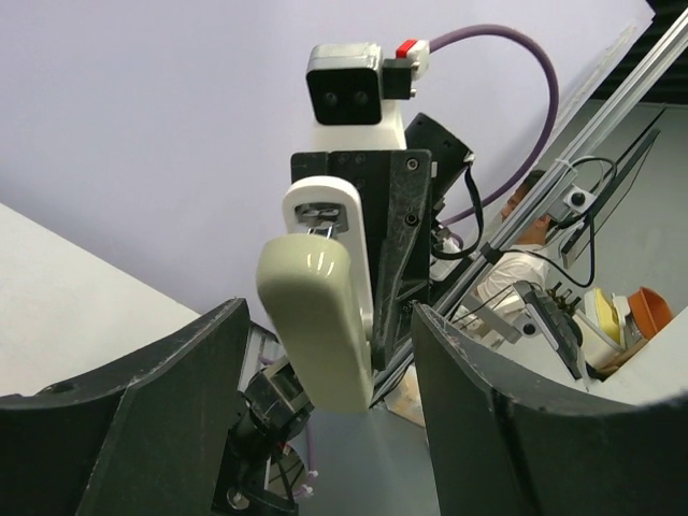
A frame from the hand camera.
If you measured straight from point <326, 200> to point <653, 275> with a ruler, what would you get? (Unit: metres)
3.250 metres.

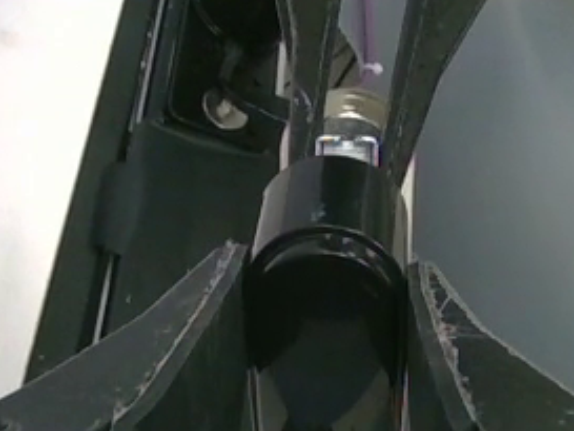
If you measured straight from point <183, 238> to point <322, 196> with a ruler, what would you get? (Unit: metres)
0.334 metres.

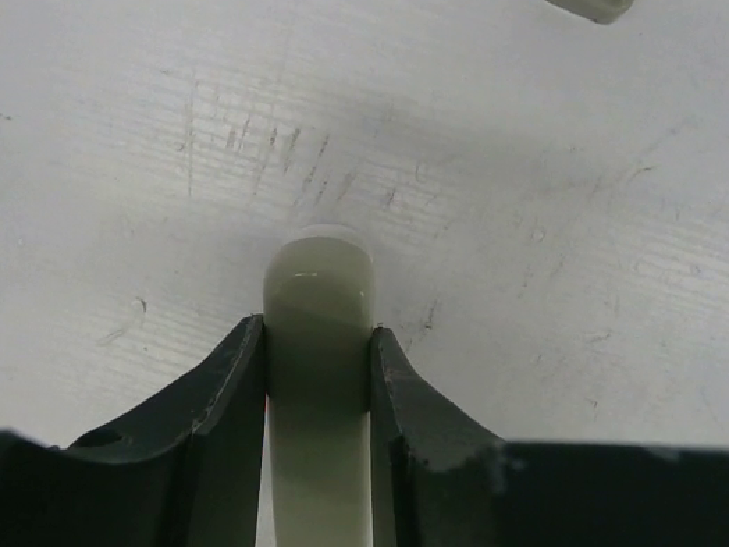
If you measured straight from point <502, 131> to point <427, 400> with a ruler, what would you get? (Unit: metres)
0.113 metres.

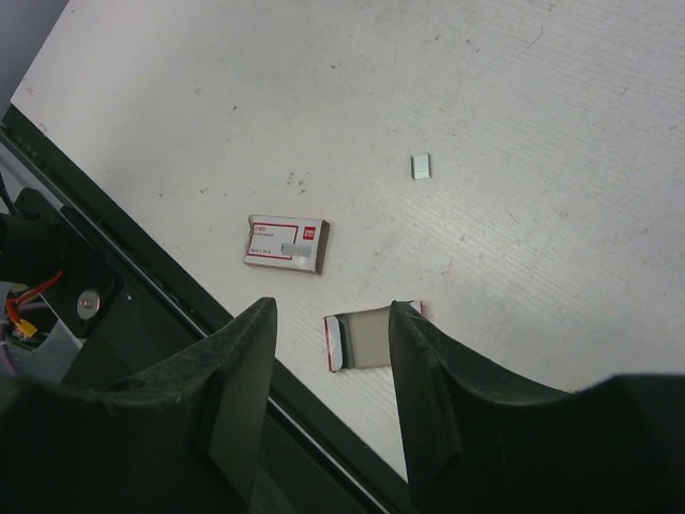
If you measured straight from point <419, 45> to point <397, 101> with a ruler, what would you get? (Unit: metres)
0.047 metres.

